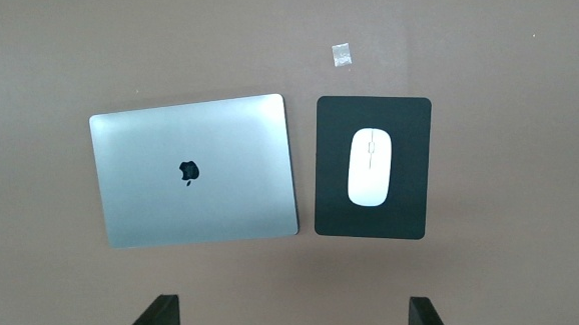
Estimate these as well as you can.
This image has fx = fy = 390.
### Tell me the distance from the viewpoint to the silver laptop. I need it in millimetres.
That's 578 millimetres.

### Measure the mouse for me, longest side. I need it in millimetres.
Somewhere around 114 millimetres.

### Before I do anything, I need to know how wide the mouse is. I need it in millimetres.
Around 59 millimetres, I'd say.

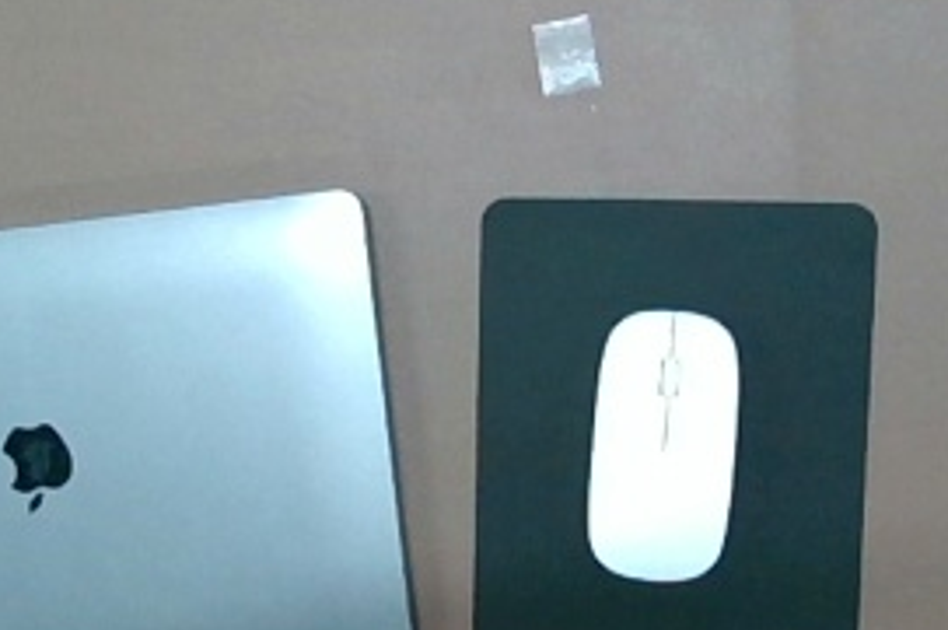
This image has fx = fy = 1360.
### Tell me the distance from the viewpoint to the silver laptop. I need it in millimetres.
That's 581 millimetres.

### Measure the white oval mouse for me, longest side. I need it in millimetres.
Somewhere around 113 millimetres.

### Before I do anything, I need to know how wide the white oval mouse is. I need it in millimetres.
Around 59 millimetres, I'd say.

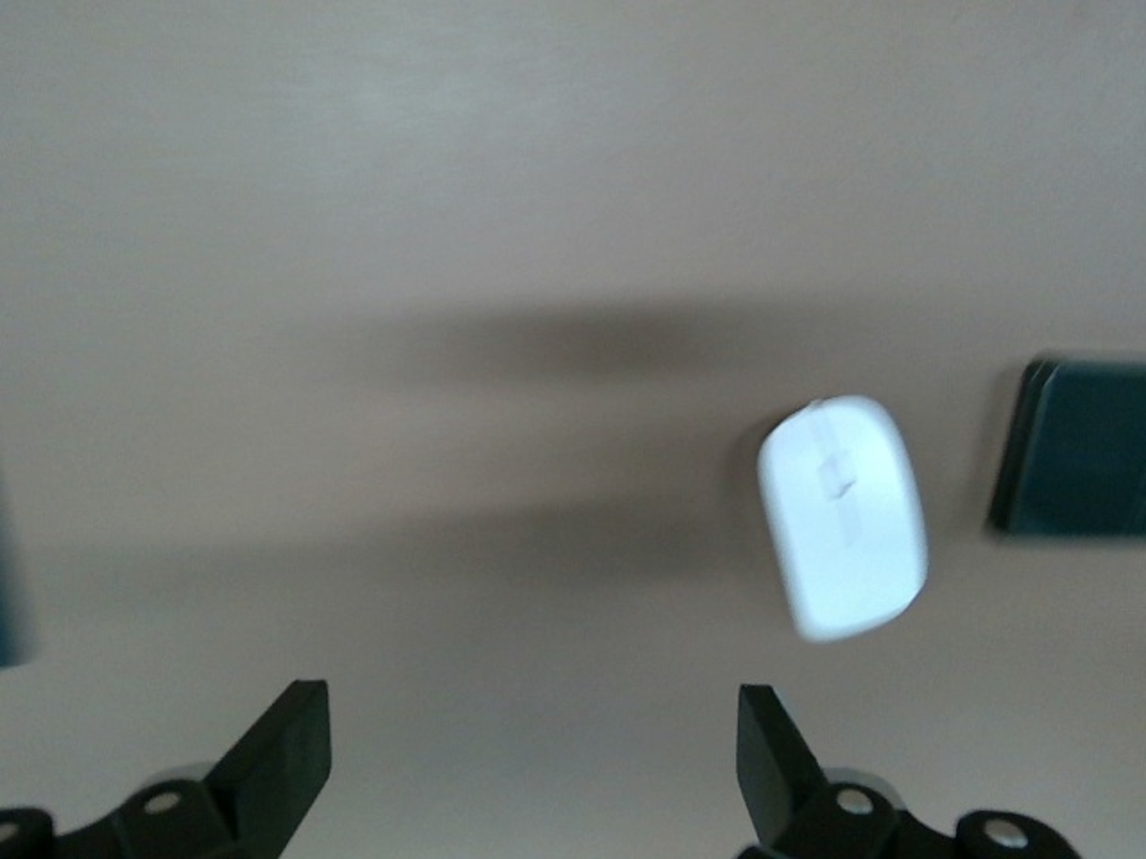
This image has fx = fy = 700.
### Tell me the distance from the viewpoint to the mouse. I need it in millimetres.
That's 301 millimetres.

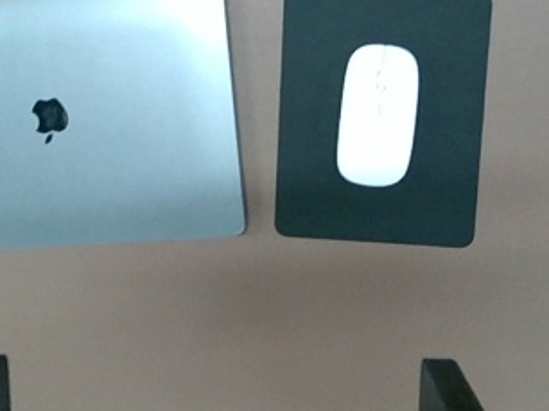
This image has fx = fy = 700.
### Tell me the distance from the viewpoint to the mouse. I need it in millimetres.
That's 552 millimetres.

